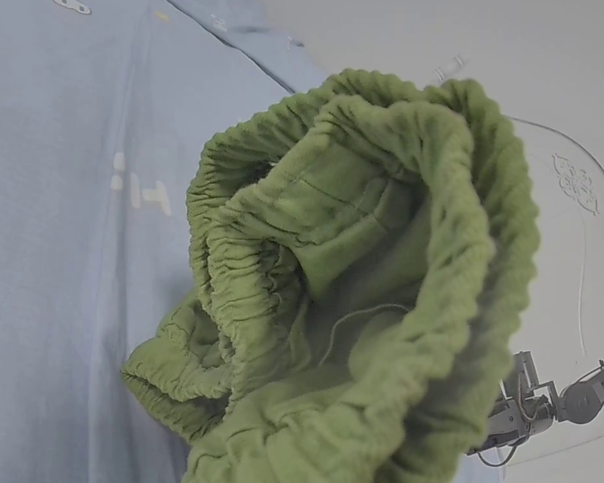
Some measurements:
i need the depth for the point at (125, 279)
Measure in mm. About 144 millimeters.
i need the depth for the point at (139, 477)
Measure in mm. About 97 millimeters.
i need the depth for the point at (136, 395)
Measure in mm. About 114 millimeters.
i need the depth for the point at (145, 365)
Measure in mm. About 114 millimeters.
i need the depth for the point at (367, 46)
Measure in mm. About 1796 millimeters.
